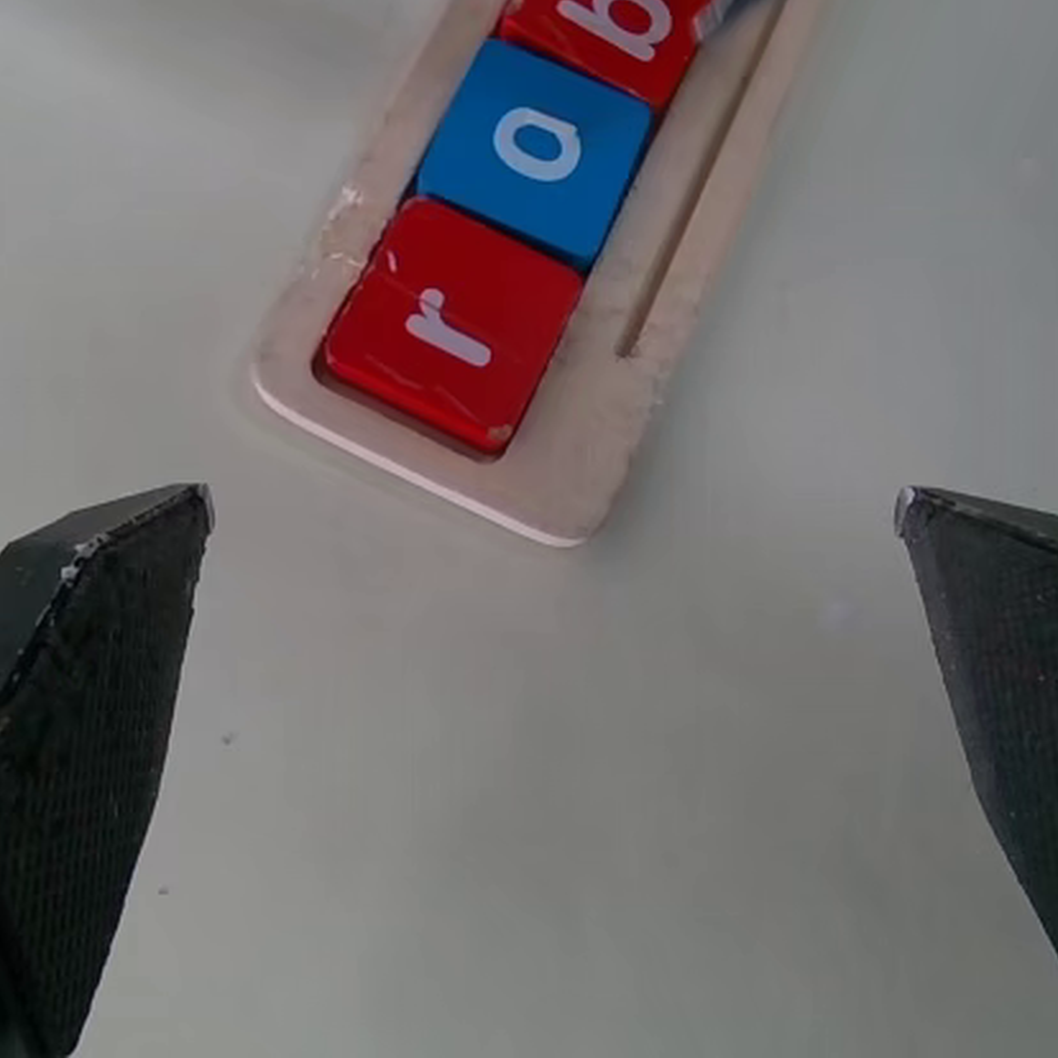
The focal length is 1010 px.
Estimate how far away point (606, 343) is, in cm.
15.9
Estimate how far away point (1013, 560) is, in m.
0.082
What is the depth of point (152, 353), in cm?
15.3
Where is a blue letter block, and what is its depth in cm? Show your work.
Pixel: (535, 149)
Endpoints: (450, 110), (626, 192)
Size in pixels = sqrt((626 - 450)^2 + (192 - 110)^2) = 194 px
Real size: about 3.1 cm
Depth = focal length * real size / size in pixels = 1010 * 3.1 / 194 = 16.1 cm
